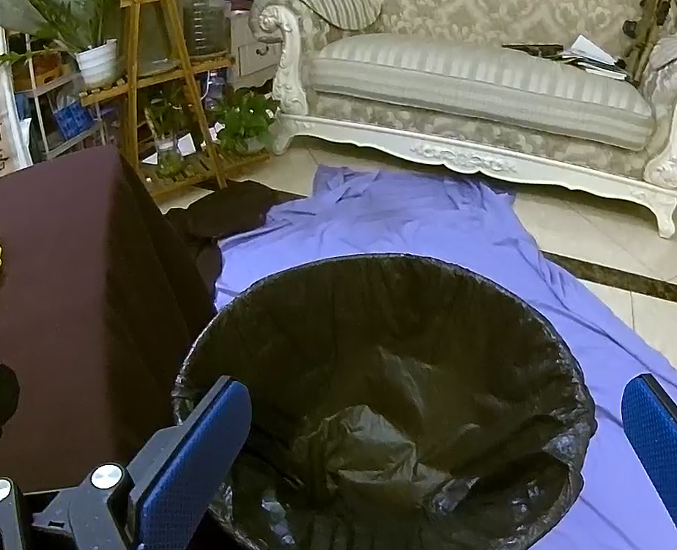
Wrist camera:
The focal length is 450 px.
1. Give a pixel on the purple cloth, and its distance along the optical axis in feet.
<429, 229>, 4.5 ft
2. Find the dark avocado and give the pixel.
not in the image
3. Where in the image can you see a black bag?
<385, 412>
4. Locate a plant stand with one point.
<158, 75>
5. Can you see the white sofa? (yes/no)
yes
